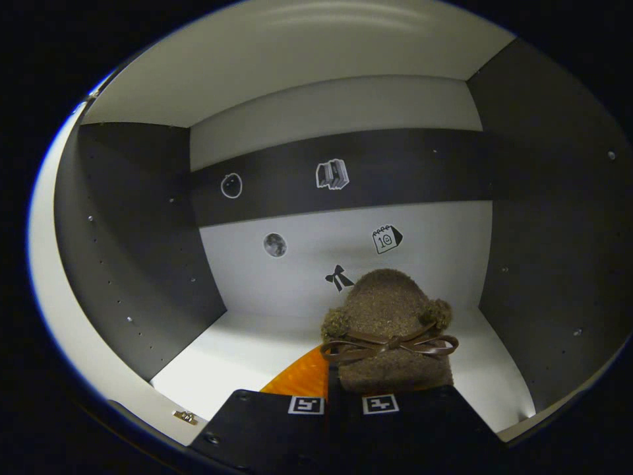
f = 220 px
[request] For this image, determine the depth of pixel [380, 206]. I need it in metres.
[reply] 0.270 m
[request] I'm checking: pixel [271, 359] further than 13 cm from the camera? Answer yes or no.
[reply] yes
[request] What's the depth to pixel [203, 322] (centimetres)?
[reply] 32.2 cm
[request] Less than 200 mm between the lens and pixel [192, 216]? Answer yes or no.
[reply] no
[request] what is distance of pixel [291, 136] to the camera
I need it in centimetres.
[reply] 27.6 cm
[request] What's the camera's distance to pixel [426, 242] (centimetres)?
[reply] 26.6 cm
